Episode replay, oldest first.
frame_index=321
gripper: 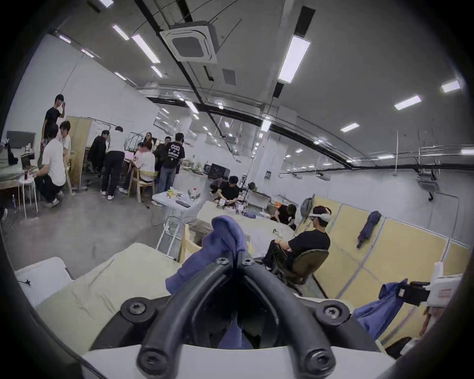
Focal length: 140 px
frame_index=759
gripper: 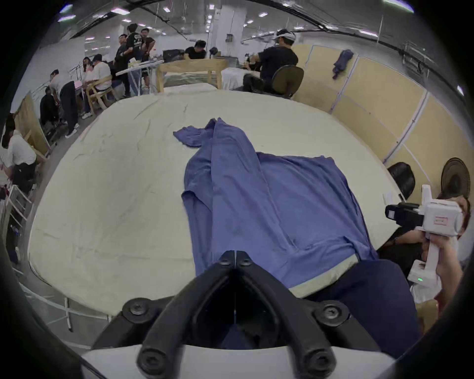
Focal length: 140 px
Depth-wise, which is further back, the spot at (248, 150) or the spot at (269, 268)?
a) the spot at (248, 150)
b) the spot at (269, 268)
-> a) the spot at (248, 150)
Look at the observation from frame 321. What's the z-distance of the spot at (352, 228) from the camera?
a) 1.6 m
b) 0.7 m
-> a) 1.6 m
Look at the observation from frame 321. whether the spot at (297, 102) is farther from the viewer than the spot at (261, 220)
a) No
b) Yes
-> b) Yes
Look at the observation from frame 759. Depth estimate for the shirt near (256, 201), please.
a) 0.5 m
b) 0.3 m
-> b) 0.3 m
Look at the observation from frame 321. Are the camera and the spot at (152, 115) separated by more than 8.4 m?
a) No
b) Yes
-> a) No
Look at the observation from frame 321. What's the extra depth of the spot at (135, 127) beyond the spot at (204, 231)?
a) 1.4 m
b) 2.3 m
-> b) 2.3 m
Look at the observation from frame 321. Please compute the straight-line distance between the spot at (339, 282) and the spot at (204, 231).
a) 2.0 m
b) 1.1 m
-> a) 2.0 m
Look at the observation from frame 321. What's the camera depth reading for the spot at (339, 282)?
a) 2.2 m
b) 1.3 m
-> b) 1.3 m
